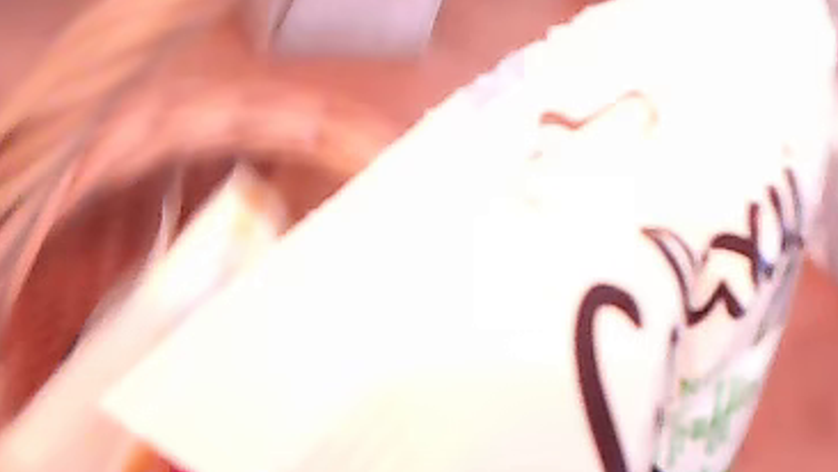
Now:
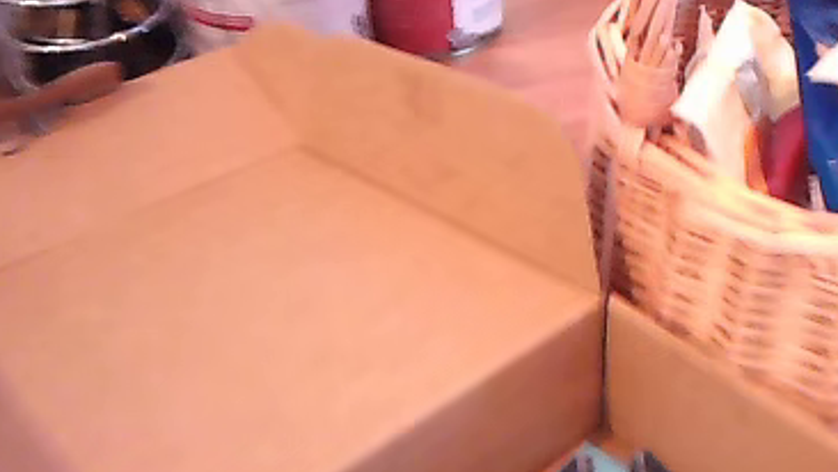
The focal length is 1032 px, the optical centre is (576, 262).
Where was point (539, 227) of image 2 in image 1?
out of view
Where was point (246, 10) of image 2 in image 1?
out of view
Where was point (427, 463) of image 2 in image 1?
out of view
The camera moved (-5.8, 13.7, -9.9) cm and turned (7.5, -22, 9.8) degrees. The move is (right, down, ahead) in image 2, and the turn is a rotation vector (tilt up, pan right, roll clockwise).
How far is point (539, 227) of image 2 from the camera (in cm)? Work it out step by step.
Match in image 1: out of view, so can't triangulate
Depth by eye ~ 36.5 cm
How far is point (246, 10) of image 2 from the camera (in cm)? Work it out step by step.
Match in image 1: out of view, so can't triangulate
Depth by eye ~ 52.3 cm
